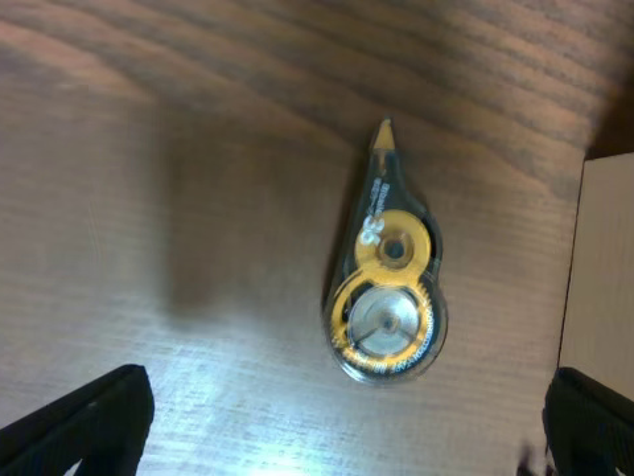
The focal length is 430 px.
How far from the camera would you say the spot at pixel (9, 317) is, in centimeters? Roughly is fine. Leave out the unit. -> 16
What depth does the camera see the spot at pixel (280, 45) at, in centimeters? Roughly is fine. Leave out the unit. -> 16
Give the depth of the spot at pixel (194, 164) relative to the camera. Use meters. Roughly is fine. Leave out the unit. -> 0.16
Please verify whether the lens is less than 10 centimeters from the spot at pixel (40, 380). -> No
